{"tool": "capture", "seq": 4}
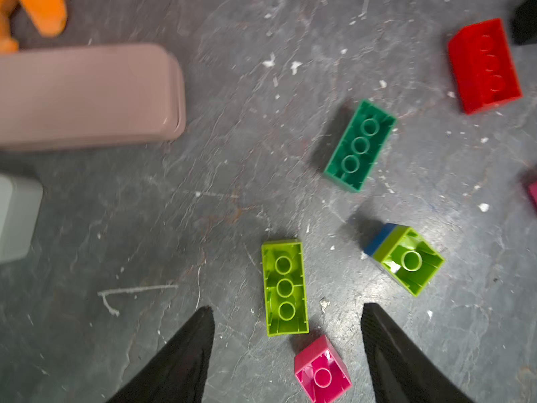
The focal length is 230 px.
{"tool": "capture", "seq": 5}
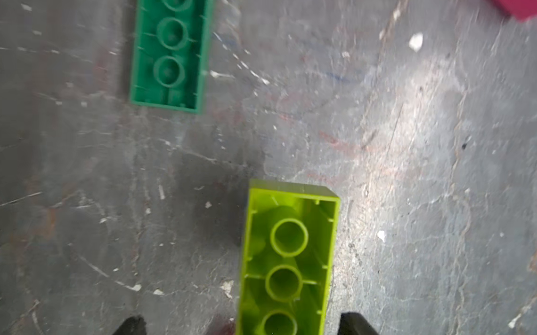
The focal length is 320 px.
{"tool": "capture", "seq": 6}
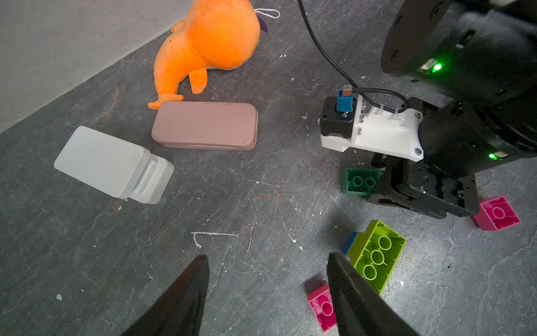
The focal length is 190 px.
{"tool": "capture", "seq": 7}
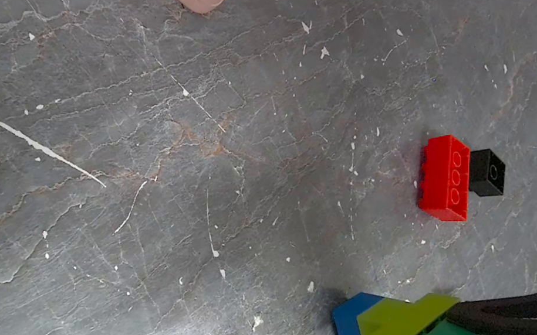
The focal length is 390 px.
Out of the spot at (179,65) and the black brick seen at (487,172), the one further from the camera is the black brick seen at (487,172).
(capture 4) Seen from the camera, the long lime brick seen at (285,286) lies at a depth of 18.0 cm.
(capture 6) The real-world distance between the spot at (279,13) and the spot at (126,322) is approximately 53.9 cm.
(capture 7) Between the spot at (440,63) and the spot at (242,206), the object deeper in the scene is the spot at (440,63).
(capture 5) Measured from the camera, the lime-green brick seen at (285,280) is 11.8 cm away.
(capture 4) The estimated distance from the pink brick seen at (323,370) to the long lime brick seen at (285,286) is 6.4 cm.
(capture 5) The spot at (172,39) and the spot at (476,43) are 15.4 cm apart.
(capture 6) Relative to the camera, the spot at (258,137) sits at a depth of 30.5 cm.
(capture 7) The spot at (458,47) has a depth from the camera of 48.5 cm.
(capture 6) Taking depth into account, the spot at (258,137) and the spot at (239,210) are 11.1 cm apart.
